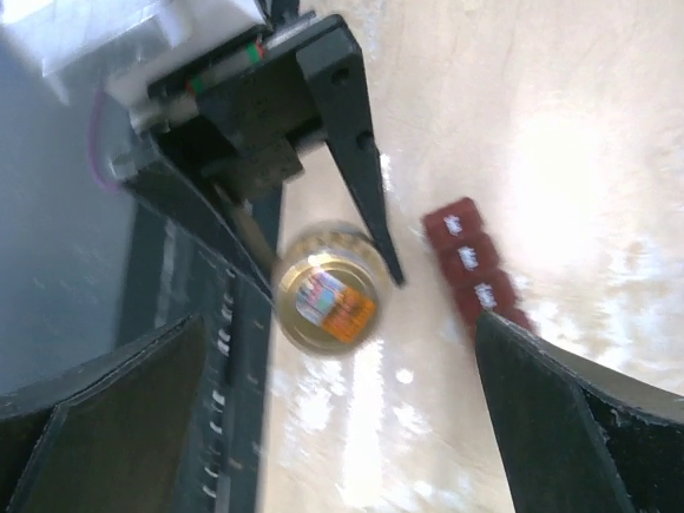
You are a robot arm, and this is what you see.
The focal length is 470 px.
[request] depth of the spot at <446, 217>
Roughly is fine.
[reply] about 0.33 m
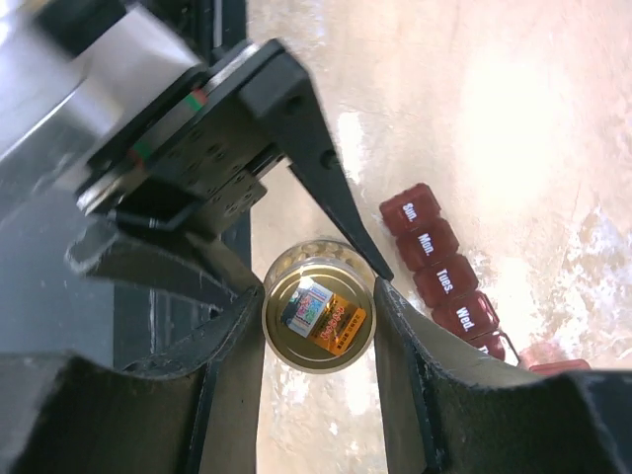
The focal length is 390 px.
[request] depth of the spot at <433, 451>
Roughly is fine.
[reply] about 0.07 m
